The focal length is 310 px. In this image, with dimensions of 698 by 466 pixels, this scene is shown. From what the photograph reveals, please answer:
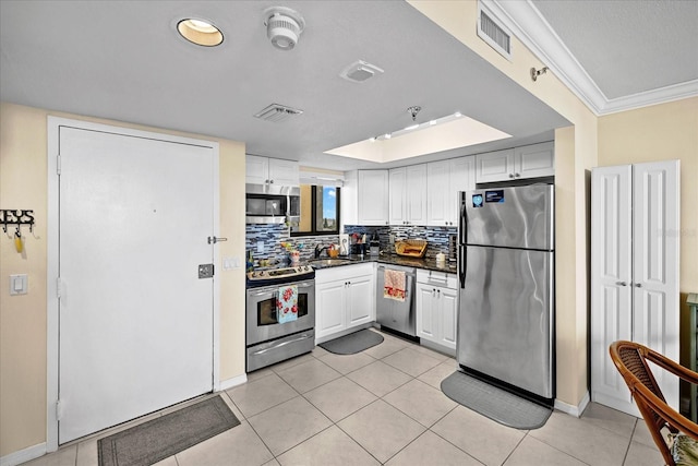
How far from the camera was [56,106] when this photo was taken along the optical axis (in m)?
1.99

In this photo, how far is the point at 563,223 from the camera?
245 centimetres

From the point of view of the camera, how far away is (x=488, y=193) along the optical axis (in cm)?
280

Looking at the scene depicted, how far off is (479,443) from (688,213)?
2.39 metres

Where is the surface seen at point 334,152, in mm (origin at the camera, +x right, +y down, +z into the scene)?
(-166, -911, 3477)

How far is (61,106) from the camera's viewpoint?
78.2 inches

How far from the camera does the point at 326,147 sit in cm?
315

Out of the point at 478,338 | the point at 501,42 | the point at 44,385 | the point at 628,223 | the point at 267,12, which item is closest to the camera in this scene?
the point at 267,12

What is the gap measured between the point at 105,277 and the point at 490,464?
289 cm

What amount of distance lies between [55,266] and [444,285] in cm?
334

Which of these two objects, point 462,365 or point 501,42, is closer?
point 501,42

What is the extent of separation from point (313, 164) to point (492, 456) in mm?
3450

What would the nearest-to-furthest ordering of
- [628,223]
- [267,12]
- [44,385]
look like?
[267,12], [44,385], [628,223]

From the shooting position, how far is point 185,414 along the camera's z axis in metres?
2.44

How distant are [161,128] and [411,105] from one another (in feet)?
6.40

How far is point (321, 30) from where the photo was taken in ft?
3.94

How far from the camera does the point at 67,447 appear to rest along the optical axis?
2072 millimetres

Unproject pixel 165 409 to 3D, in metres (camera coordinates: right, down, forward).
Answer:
(-1.49, 1.43, 2.49)

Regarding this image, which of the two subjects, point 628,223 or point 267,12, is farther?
point 628,223

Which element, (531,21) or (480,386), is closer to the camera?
(531,21)

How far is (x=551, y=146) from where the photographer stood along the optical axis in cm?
291

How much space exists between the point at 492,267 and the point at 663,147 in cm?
162

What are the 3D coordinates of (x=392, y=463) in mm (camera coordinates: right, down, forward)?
(269, 1438, 1926)
